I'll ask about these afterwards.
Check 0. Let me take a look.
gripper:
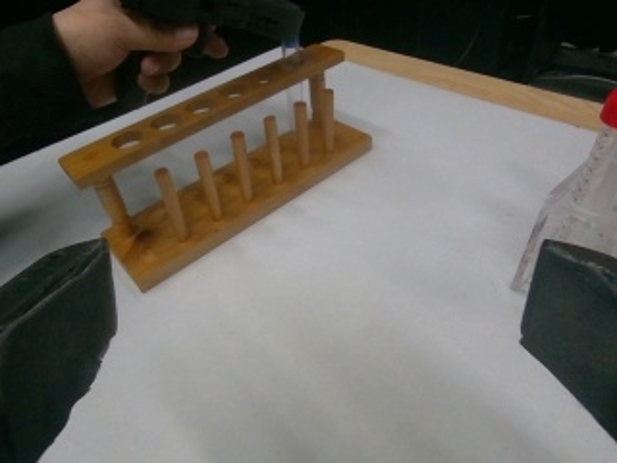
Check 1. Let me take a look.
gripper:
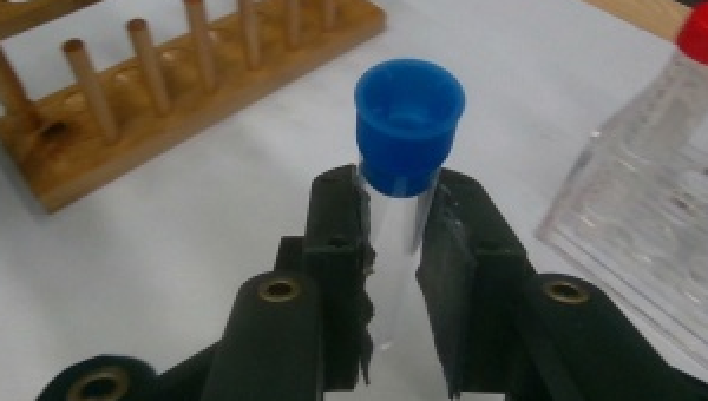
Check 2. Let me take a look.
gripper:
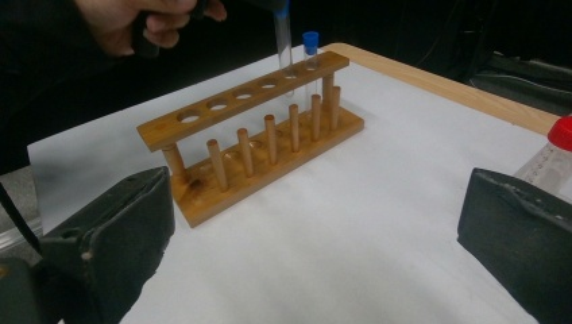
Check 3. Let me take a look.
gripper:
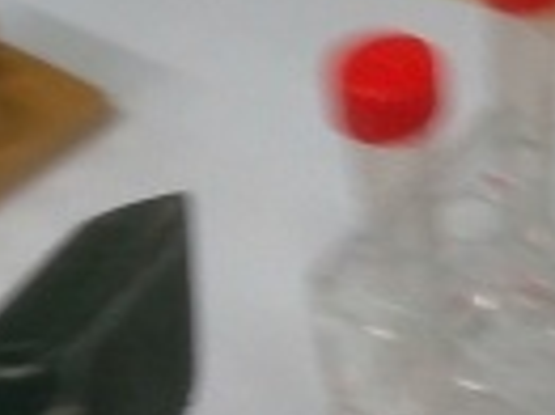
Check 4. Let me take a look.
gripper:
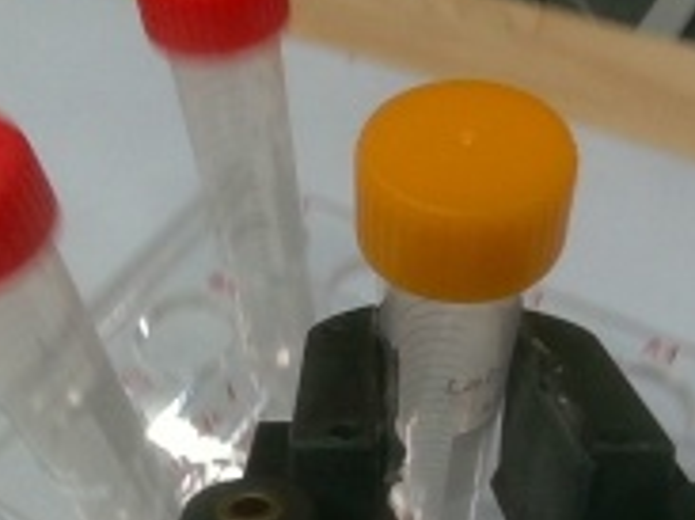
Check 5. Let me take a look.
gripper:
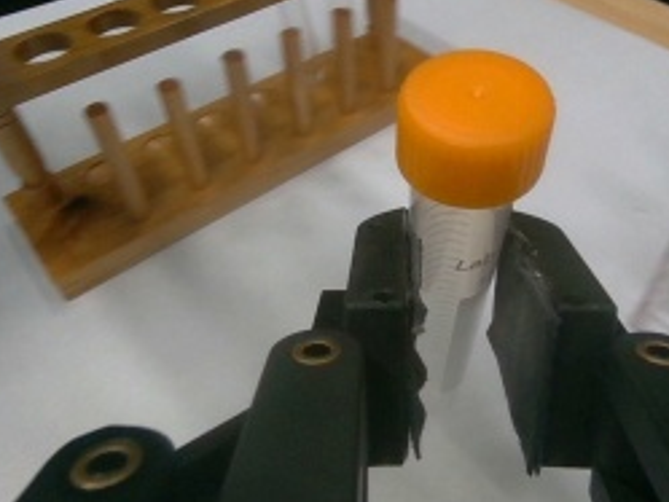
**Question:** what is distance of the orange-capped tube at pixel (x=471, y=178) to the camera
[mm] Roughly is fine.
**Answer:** 62

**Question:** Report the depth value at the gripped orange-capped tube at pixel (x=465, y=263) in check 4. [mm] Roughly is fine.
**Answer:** 63

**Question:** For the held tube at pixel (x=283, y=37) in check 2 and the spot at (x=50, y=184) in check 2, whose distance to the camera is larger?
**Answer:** spot at (x=50, y=184) in check 2

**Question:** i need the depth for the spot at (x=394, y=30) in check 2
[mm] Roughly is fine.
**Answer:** 1411

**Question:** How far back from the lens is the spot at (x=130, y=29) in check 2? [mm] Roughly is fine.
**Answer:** 266

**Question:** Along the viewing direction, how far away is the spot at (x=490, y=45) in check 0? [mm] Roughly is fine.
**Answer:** 1472

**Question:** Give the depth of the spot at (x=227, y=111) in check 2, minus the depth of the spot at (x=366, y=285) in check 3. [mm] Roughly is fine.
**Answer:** 73

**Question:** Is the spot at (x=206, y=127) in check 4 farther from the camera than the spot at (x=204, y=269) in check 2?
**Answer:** no

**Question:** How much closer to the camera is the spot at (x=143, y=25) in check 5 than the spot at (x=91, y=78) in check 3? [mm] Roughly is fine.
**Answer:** 149

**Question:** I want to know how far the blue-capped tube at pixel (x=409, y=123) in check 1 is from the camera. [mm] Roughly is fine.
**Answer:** 68

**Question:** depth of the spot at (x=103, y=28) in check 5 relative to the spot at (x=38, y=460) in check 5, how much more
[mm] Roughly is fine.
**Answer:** 40

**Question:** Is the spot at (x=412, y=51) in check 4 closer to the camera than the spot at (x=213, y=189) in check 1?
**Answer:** no

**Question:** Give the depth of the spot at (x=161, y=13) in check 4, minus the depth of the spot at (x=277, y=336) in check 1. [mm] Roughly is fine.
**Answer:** 52

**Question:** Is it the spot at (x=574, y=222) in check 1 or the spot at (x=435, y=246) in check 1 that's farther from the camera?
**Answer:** spot at (x=574, y=222) in check 1

